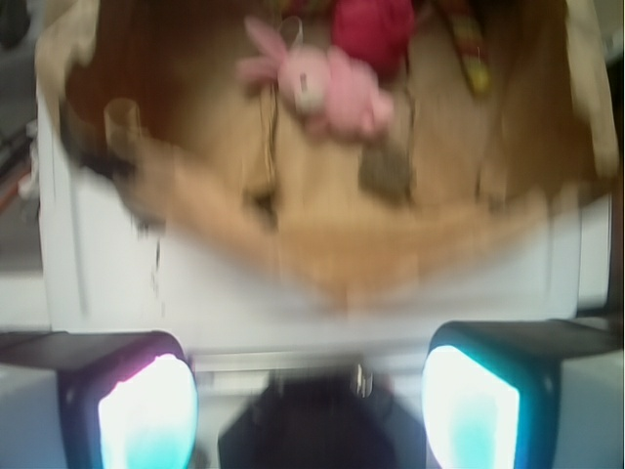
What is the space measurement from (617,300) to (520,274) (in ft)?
0.309

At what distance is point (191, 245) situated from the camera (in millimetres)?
233

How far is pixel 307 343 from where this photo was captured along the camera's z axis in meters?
0.229

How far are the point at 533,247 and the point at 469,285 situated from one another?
58 millimetres

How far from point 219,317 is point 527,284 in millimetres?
227

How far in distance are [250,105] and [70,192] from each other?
15.3cm

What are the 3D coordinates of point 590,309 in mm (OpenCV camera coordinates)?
(227, 55, 228)

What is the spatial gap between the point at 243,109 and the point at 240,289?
12.4 centimetres

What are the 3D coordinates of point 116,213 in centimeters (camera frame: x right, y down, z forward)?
(-13.4, -1.8, 23.5)

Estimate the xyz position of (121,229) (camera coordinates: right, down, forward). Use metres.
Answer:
(-0.130, -0.007, 0.235)

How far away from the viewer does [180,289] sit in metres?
0.233

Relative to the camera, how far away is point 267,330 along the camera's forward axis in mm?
230

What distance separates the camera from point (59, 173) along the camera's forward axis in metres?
0.236

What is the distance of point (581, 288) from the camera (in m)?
0.228

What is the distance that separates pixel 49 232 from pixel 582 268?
1.345ft

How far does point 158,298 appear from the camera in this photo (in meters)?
0.233

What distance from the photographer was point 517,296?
0.228 meters

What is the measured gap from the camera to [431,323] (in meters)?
0.228
